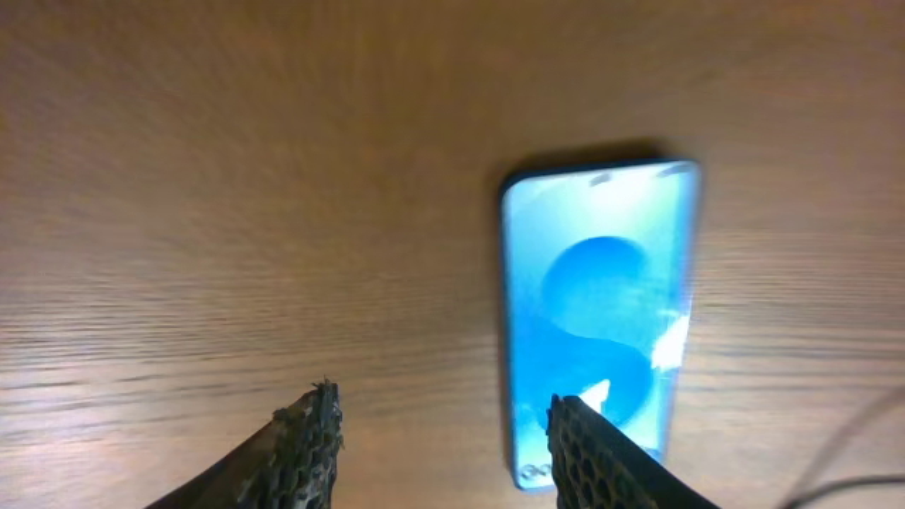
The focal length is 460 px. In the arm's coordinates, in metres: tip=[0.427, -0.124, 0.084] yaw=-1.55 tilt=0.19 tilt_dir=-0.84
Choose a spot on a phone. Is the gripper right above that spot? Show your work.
Phone: pixel (598, 219)
Where the gripper would land: (416, 265)
Offset right in the picture ≈ 0.069 m
Offset up in the picture ≈ 0.020 m
Picture right, in the arm's axes = (cos(yaw), sin(yaw)) = (cos(-1.55), sin(-1.55)) = (0.021, -1.000)
Picture up, in the arm's axes = (-sin(yaw), cos(yaw)) = (1.000, 0.021)
Move = offset right × picture right + offset up × picture up = 0.069 × (0.021, -1.000) + 0.020 × (1.000, 0.021) = (0.021, -0.069) m
Target = tip + move = (0.427, -0.124) + (0.021, -0.069) = (0.448, -0.193) m
Distance to move = √(0.021² + (-0.069)²) = 0.072 m
Lined up (within 0.02 m)? 0.072 ≥ 0.02, so no
